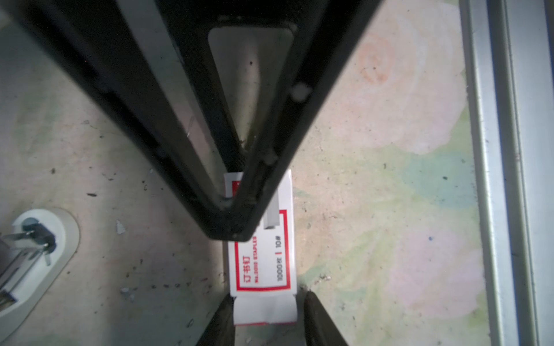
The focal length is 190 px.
In this image, the depth of the red-and-white box at (262, 265) is roughly 0.092 meters.
The gripper-frame vertical offset from the gripper line to the red-and-white box at (262, 265) comes out to 0.016 meters up.
